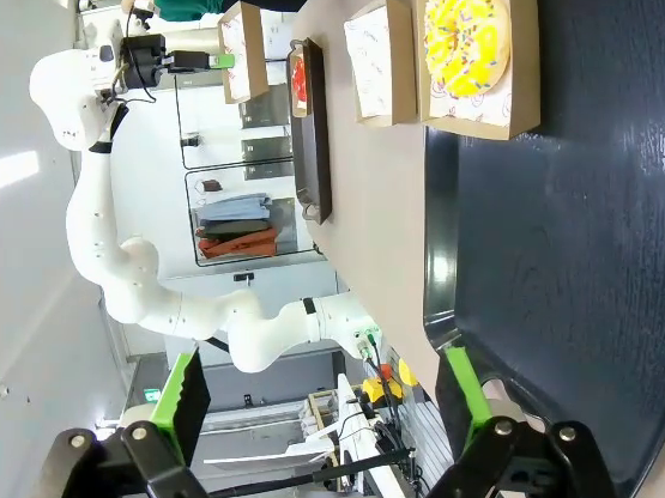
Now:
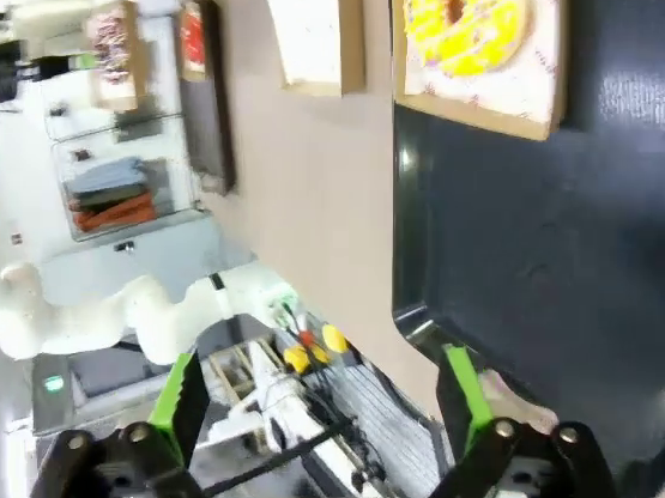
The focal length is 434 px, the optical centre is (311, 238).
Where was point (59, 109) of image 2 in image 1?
[194, 140]
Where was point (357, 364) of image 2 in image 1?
[425, 400]
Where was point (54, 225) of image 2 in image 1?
[180, 249]
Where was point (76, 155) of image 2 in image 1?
[207, 185]
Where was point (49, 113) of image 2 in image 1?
[185, 143]
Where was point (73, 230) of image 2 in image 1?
[198, 255]
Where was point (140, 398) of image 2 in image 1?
[234, 422]
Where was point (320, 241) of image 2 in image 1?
[386, 262]
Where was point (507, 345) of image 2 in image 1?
[510, 353]
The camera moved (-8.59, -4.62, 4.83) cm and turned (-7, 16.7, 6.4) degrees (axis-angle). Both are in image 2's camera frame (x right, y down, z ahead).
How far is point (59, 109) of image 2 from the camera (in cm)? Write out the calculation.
In image 1: (194, 140)
Lens distortion: too large to triangulate
Estimated depth ≈ 322.7 cm
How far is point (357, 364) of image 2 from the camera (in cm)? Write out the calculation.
In image 1: (425, 400)
Lens distortion: too large to triangulate
Estimated depth ≈ 87.9 cm
